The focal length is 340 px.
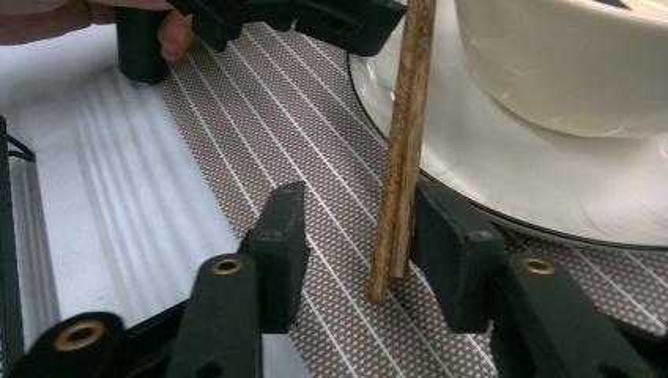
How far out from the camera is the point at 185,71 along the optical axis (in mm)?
203

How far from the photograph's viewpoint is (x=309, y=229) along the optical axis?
0.141 metres

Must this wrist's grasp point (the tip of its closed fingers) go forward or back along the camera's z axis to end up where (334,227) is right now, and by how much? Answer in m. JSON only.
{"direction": "forward", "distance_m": 0.028}

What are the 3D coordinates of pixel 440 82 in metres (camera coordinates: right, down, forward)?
(0.050, -0.050, 0.161)

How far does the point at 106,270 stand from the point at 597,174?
20.1cm

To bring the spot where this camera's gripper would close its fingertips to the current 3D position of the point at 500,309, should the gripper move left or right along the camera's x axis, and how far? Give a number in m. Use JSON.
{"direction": "right", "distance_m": 0.024}

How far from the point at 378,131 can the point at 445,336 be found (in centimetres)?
7.2

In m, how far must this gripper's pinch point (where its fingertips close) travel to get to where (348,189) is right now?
0.036

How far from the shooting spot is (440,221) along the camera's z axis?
0.263 ft

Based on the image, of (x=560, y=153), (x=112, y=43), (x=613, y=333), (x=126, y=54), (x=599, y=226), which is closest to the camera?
(x=613, y=333)

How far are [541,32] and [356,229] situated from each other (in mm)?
88

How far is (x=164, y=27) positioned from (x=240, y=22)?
0.281 feet

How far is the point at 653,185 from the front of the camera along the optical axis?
123 millimetres

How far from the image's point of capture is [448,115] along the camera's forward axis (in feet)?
0.495

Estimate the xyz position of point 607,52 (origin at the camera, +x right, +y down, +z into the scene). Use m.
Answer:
(0.067, -0.033, 0.083)

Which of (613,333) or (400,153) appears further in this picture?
(400,153)

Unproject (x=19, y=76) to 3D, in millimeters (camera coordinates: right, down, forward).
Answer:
(-205, -73, 223)

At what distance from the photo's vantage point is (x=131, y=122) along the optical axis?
18.7 centimetres

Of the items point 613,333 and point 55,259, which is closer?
point 613,333

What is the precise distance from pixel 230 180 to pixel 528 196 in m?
0.124

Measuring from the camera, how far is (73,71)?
0.714ft

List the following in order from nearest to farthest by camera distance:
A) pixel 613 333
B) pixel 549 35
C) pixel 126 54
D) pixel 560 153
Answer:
pixel 613 333
pixel 549 35
pixel 560 153
pixel 126 54

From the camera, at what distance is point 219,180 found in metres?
0.159

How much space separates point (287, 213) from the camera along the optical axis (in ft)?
0.263

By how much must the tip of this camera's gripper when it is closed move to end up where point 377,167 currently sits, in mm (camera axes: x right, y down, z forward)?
(11, -16, 40)

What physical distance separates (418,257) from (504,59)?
7.0 cm

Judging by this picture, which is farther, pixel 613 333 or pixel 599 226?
pixel 599 226
